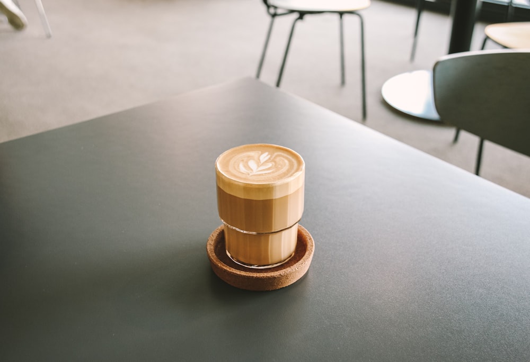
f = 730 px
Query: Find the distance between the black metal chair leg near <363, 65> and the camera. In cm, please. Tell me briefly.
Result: Roughly 222.1 centimeters.
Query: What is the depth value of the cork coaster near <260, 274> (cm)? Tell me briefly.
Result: Approximately 70.4 centimeters.
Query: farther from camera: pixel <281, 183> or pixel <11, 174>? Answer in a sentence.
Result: Pixel <11, 174> lies farther out.
